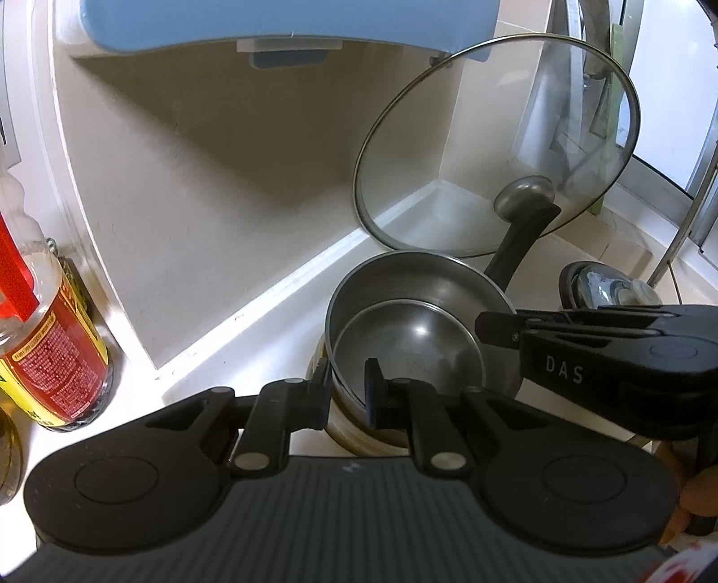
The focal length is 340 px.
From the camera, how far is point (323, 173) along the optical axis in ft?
0.878

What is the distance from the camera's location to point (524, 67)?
0.334 m

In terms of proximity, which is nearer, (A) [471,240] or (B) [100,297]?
(B) [100,297]

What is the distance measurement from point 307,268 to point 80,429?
0.272 m

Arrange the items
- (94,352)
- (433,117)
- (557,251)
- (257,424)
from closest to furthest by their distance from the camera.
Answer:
(257,424)
(94,352)
(433,117)
(557,251)

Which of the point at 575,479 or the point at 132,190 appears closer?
the point at 575,479

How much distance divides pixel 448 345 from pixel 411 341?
0.024 m

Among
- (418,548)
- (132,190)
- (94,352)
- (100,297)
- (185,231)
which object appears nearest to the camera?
(418,548)

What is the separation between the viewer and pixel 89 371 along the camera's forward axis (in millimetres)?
206

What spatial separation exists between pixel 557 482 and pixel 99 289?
0.349 metres

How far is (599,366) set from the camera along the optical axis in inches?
3.19

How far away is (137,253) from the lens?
0.519ft

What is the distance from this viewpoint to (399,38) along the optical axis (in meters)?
0.129

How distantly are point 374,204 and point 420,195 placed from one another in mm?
127

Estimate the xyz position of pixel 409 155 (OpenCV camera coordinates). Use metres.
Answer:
(0.074, -0.160, 0.389)

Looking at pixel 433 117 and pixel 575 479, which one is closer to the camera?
pixel 575 479

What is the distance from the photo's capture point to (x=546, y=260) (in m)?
0.448

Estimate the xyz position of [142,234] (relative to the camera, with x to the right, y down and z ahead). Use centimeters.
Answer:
(-11.4, -2.7, 15.6)

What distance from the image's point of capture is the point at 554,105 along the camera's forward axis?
367 millimetres

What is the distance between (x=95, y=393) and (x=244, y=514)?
0.267 metres

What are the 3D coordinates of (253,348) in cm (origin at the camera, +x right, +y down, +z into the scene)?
(-8.4, 5.6, 27.9)

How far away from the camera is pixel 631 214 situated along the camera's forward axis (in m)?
0.399

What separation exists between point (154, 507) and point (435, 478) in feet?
0.171
